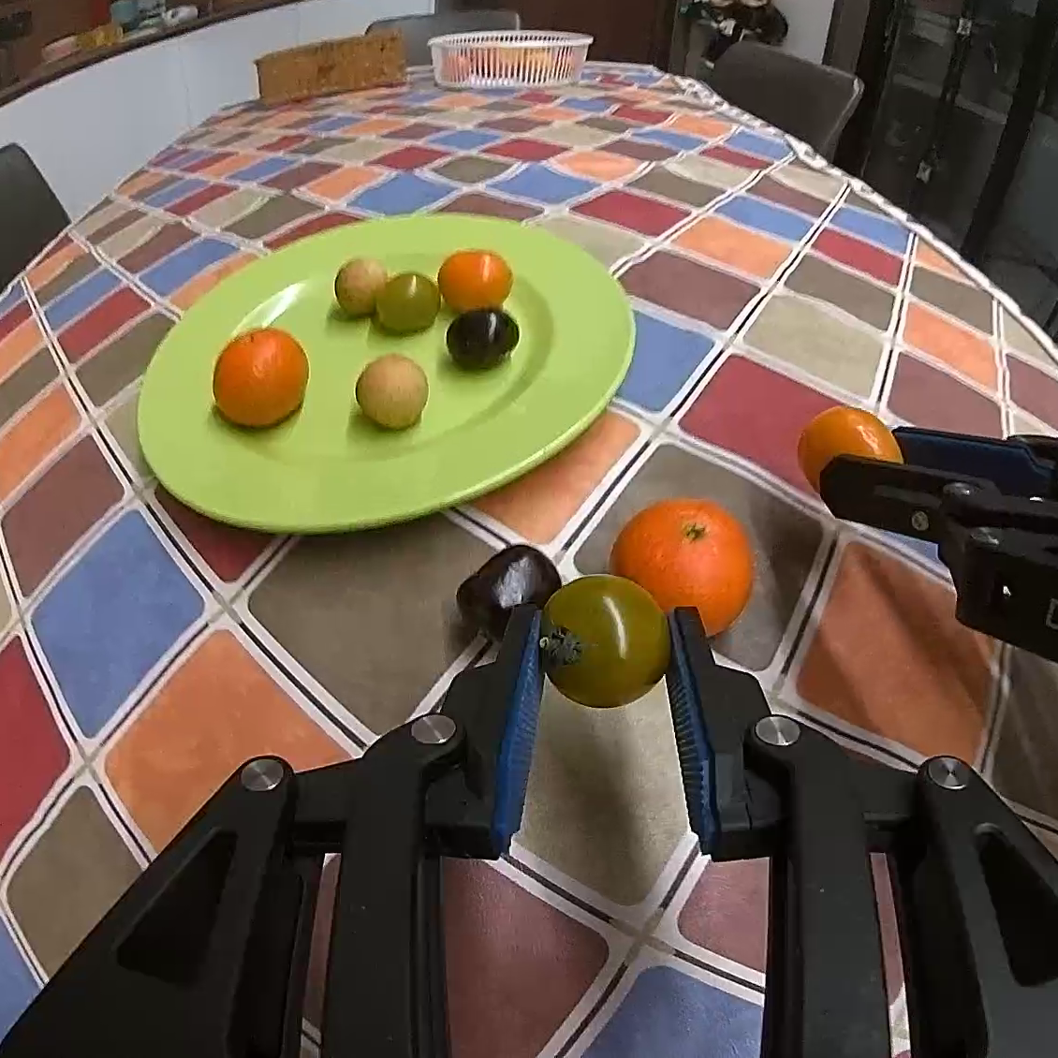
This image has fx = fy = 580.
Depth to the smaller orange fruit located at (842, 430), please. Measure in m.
The smaller orange fruit located at (842, 430) sits about 0.171 m away.
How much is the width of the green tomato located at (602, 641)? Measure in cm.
2.6 cm
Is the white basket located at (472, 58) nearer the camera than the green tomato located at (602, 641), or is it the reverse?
The green tomato is nearer.
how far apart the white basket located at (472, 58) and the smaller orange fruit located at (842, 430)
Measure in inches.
I'd say 33.4 in.
